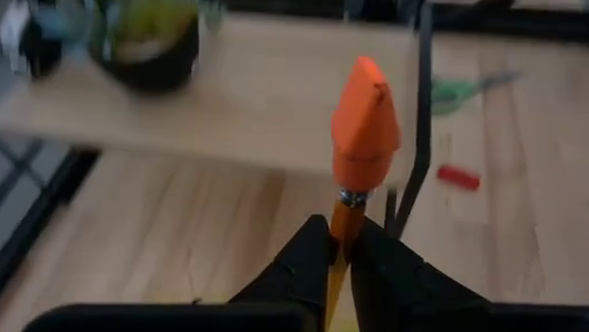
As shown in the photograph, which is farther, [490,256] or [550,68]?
[550,68]

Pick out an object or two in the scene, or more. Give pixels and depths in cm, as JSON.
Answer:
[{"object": "orange eraser cap", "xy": [364, 124], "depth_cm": 6.6}]

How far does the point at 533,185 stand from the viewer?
43.8 cm

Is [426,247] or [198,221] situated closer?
[426,247]

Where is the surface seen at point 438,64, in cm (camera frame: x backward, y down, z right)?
(-57.3, -16.0, 22.6)

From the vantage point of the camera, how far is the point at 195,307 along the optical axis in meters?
0.036

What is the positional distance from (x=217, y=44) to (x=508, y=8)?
51.7 centimetres

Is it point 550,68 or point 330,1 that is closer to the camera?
point 550,68

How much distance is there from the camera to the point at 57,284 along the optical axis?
404 millimetres

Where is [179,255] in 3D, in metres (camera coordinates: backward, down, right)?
(-0.417, 0.101, -0.130)

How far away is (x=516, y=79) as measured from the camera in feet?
1.783

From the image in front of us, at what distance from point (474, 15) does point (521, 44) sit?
9.0 cm

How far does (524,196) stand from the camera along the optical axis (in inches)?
16.97

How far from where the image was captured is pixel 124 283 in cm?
40.0

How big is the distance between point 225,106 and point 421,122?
0.174 m

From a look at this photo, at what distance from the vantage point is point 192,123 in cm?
33.4

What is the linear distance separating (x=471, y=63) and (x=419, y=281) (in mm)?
594

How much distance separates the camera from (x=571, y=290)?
0.364m
